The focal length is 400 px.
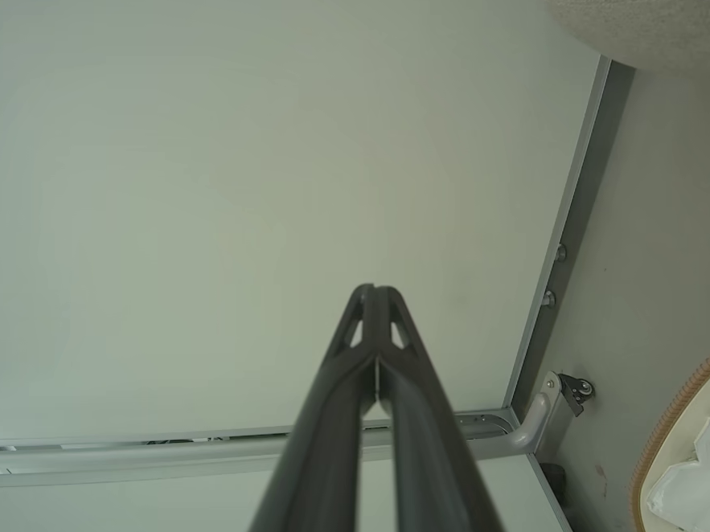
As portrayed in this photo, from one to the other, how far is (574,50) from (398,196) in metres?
0.335

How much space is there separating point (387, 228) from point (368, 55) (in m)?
0.272

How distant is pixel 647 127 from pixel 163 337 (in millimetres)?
886

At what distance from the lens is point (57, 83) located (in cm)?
51.7

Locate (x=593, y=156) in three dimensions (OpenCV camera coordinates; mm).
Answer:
(437, -200, 706)

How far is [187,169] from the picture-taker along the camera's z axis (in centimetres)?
59.9

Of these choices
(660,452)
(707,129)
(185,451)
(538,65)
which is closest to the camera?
(660,452)

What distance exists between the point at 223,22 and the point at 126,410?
2.428 feet

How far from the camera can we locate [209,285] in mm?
698

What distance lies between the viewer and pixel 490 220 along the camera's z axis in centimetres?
69.5

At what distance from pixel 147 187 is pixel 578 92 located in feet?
2.221

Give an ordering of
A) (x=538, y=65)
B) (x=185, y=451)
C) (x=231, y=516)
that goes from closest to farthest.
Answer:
(x=538, y=65)
(x=231, y=516)
(x=185, y=451)

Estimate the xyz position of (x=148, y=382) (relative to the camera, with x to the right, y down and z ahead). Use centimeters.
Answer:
(-40.5, 23.0, 77.6)

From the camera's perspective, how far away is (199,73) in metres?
0.541

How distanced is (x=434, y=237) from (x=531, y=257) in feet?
0.648

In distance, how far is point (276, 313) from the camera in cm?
74.5

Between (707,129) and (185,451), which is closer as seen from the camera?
(707,129)

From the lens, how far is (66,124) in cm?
54.2

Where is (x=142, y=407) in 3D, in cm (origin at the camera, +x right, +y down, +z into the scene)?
(-43.3, 28.9, 80.5)

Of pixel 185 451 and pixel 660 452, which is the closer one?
pixel 660 452

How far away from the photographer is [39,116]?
20.93 inches

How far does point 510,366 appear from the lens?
34.74 inches
